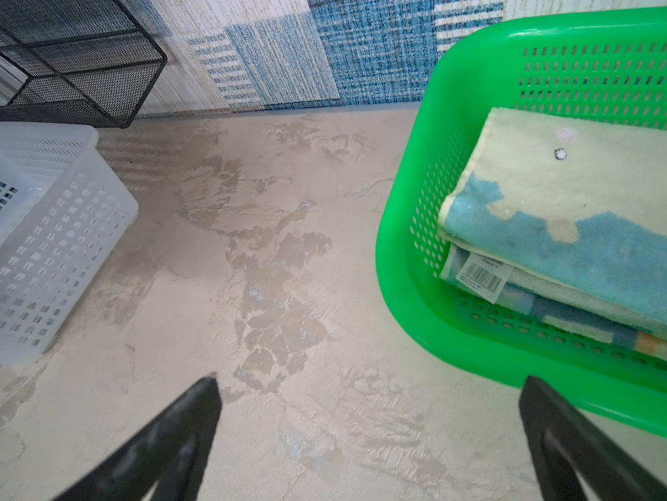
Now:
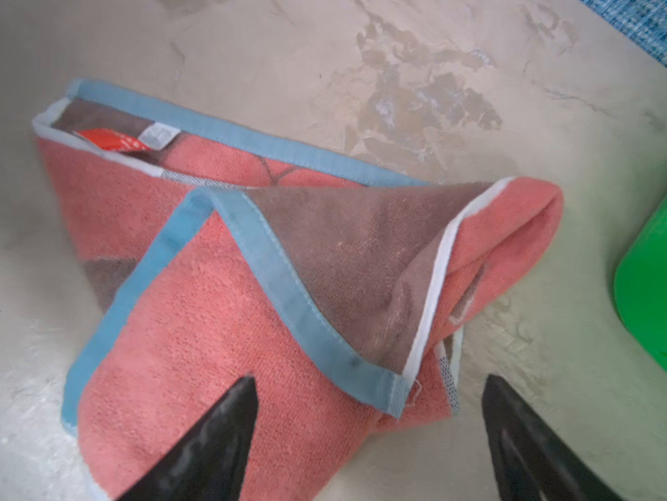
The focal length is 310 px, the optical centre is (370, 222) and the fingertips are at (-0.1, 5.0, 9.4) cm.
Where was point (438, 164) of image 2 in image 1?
[299, 304]
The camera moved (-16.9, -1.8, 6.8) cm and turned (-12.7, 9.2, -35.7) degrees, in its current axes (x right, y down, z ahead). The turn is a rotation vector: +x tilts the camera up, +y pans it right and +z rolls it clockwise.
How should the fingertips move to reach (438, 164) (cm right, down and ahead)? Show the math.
In image 1: (299, 304)
Lens distortion: small
Corrected for the turn = (299, 304) rotated by (12.7, -9.2, 35.7) degrees = (233, 166)
Disparity in x = 233 − 438 = -205 px
Pixels from centre = 233 − 370 = -137 px
Depth = (focal length × move right − pixels from centre × move ahead) / disparity = (310 × (-16.9) − (-137) × 6.8) / (-205) = (-5239 − (-931.6)) / (-205) = -4307.4 / (-205) = 21.0 cm
Right of the camera ≈ 4.6 cm
Down from the camera ≈ -3.7 cm
From the fingertips = (right, down, depth) − fingertips = (4.6, -3.7, 21.0) − (-0.1, 5.0, 9.4) = (4.7, -8.7, 11.6) cm
Between the fingers? no
